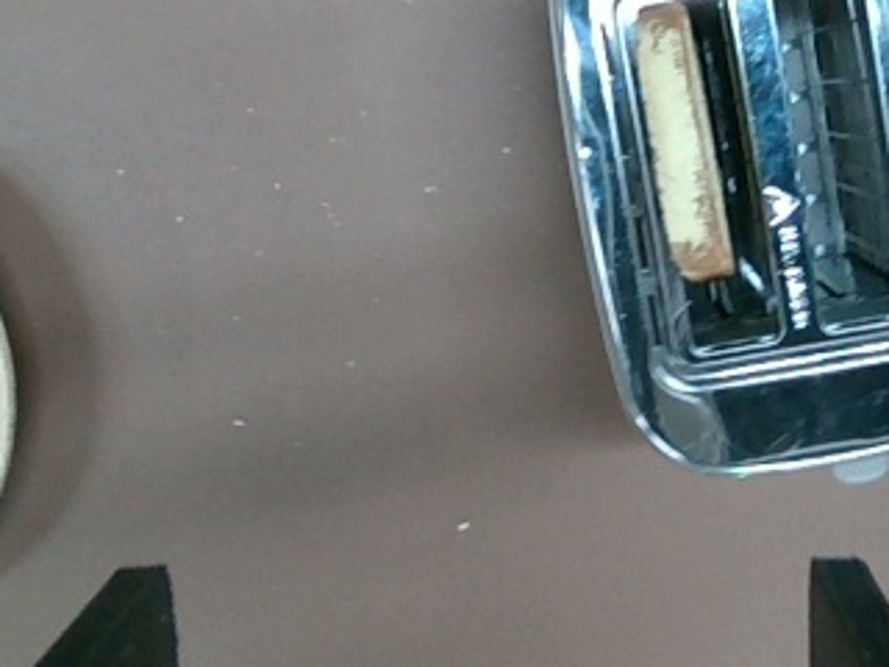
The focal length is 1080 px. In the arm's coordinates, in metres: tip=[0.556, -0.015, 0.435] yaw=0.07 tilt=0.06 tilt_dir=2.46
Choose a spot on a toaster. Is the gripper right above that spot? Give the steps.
Toaster: at (754, 20)
Where the gripper would land: (574, 239)
Gap right in the image ≈ 0.076 m
Gap up in the image ≈ 0.105 m
Image right, in the arm's axes = (cos(yaw), sin(yaw)) = (cos(0.07), sin(0.07)) = (0.998, 0.070)
Image up, in the arm's axes = (-sin(yaw), cos(yaw)) = (-0.070, 0.998)
Move = gap right * image right + gap up * image up = 0.076 * (0.998, 0.070) + 0.105 * (-0.070, 0.998) = (0.068, 0.110) m
New position = tip + move = (0.556, -0.015) + (0.068, 0.110) = (0.624, 0.095) m
Distance to move = sqrt(0.068^2 + 0.110^2) = 0.129 m
Lined up (within 0.02 m)? 0.129 >= 0.02, so no
